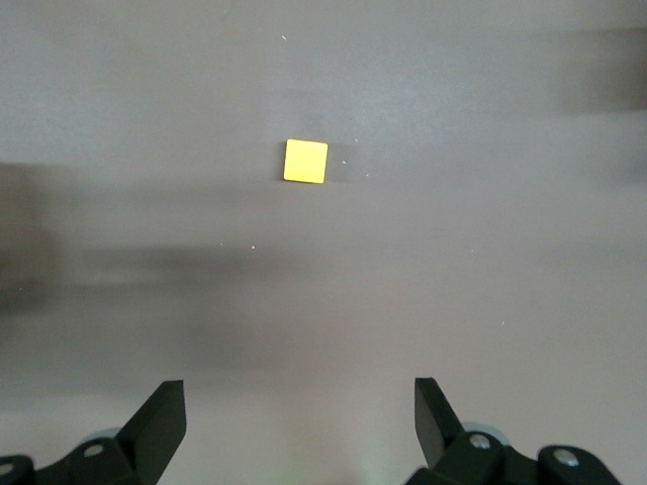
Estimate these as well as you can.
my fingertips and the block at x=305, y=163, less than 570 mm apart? Yes.
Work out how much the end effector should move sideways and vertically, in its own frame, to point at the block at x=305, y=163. 11 mm to the left, 121 mm up.
